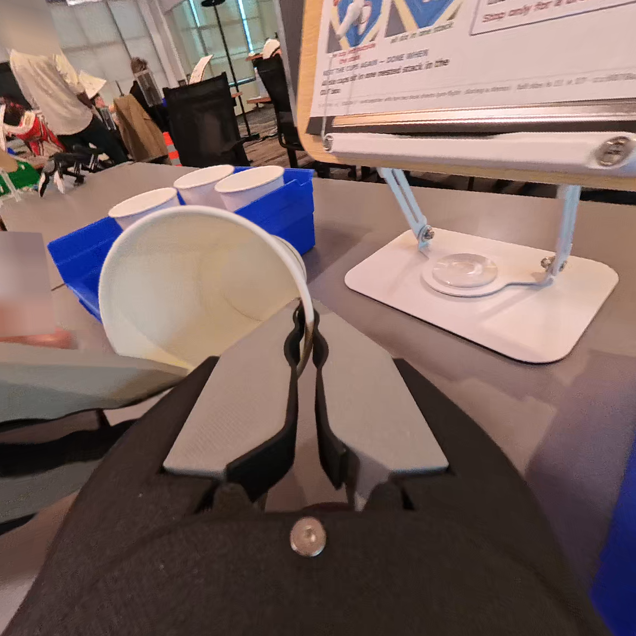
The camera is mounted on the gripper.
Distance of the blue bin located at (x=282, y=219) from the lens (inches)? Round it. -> Around 15 inches.
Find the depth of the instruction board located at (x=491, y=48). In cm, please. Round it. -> Around 18 centimeters.
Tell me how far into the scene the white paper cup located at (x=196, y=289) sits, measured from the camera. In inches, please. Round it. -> Around 6 inches.
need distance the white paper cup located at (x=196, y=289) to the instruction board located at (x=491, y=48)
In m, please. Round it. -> Around 0.22 meters.
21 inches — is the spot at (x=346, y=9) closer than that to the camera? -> Yes.
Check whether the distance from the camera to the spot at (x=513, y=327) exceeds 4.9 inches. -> Yes.
